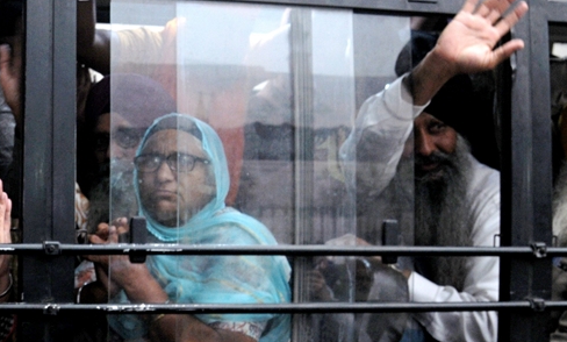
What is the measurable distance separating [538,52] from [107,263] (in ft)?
5.04

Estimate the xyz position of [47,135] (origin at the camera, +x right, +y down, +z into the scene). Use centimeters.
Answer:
(-68, -10, 266)

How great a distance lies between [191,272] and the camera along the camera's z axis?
2.81 metres

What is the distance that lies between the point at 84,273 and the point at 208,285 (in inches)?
14.7

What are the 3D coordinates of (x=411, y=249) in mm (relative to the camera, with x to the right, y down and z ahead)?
(392, 241, 2911)

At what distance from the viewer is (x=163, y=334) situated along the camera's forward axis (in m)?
2.78

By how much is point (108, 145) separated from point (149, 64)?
0.91 feet

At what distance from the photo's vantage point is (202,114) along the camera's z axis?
112 inches

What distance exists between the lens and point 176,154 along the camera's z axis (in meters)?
2.81

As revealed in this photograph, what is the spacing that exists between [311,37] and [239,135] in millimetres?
383

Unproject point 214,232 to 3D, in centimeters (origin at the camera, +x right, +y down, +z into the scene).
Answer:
(-21, 18, 282)

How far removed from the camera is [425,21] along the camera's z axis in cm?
307

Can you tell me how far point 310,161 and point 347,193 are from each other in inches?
6.2

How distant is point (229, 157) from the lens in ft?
9.39

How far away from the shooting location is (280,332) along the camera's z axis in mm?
2908

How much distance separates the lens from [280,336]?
9.54ft

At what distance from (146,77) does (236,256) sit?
23.8 inches

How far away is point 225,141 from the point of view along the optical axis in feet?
9.39

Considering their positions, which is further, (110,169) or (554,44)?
(554,44)
